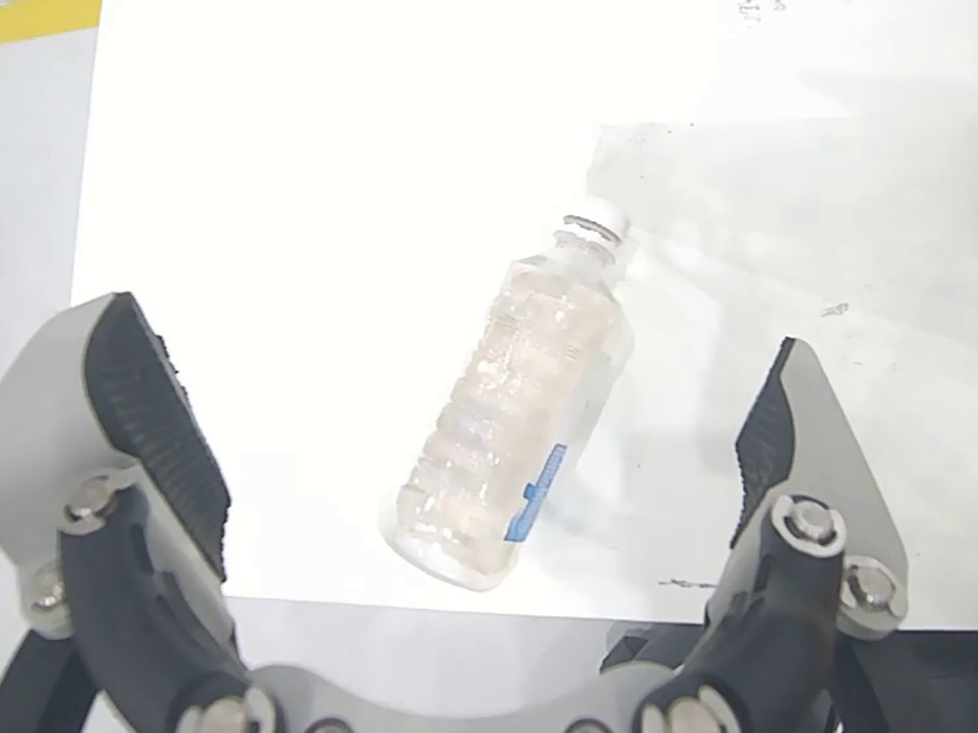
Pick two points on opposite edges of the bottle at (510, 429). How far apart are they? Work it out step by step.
Physical span ≈ 18.0 cm
Edges: (438, 577), (618, 210)
Span in the image = √((618 − 438)² + (577 − 210)²) = 409 px
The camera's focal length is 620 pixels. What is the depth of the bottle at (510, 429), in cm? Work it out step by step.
Depth = focal length × physical span ÷ span in the image = 620 × 18.0 ÷ 409 = 27.3 cm
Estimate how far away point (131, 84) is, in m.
0.392
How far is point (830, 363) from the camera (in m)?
0.296
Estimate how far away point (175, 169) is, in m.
0.377
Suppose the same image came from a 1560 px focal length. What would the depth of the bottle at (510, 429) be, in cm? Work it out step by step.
Depth = focal length × physical span ÷ span in the image = 1560 × 18.0 ÷ 409 = 68.7 cm
